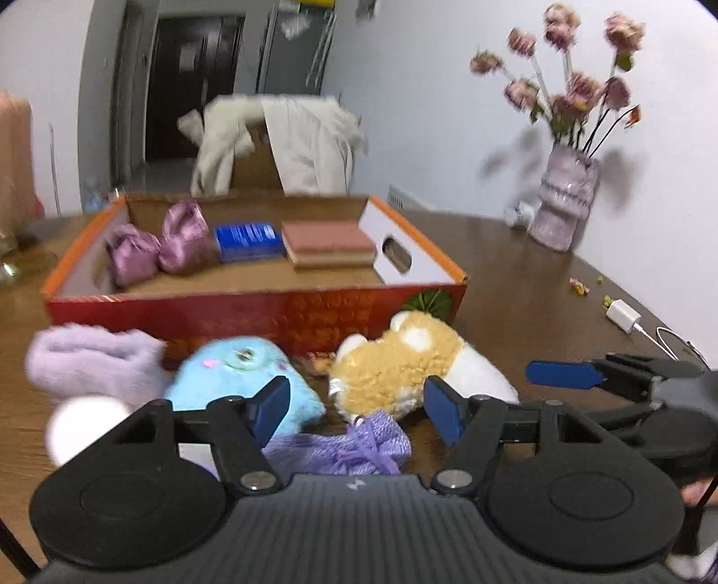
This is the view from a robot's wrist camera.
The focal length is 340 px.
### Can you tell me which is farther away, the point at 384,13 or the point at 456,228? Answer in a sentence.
The farther one is the point at 384,13.

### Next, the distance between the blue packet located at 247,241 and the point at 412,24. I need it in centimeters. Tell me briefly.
Just about 155.4 centimetres.

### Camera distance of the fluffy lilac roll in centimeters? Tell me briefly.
About 14.4 centimetres.

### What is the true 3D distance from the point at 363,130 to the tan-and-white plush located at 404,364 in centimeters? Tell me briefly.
About 191.9 centimetres apart.

